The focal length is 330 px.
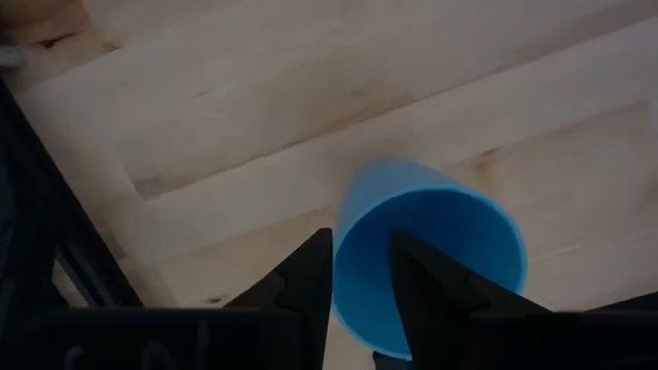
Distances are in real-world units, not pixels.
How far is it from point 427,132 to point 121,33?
0.665 ft

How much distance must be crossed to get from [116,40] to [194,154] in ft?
0.269

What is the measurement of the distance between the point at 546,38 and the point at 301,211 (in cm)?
19.5

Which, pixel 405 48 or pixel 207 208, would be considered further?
pixel 207 208

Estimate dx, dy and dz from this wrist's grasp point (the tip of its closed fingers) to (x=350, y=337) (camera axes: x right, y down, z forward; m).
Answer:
(0.006, 0.109, 0.174)

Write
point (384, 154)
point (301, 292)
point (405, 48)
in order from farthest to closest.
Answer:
point (384, 154)
point (405, 48)
point (301, 292)

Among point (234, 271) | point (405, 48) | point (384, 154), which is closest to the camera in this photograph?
point (405, 48)

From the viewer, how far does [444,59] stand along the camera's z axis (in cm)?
20.9

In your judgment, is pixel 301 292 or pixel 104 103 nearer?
pixel 301 292

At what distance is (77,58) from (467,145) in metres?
0.258

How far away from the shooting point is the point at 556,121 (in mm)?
223

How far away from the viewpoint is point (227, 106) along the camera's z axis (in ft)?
0.713

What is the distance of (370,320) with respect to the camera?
0.148 metres

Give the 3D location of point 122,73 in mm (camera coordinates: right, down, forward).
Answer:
(-133, -73, 209)

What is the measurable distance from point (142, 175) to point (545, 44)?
280 mm

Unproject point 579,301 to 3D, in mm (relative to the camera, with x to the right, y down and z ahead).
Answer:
(206, 94, 273)

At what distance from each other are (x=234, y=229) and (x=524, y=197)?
214mm

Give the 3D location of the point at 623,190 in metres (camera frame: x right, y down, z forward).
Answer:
(0.213, 0.002, 0.240)

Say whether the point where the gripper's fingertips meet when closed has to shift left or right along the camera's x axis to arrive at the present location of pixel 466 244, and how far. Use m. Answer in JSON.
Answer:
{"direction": "right", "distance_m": 0.057}

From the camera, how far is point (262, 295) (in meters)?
0.063

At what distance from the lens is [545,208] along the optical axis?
244 mm

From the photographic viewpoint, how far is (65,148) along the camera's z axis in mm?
225

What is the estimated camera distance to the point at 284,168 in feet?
0.761

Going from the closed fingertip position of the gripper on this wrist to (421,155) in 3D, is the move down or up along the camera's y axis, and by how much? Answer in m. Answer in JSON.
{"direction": "up", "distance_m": 0.042}

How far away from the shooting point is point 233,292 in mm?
267

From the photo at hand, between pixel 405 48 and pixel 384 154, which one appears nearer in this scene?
pixel 405 48

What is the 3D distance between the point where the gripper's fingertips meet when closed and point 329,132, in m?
0.128
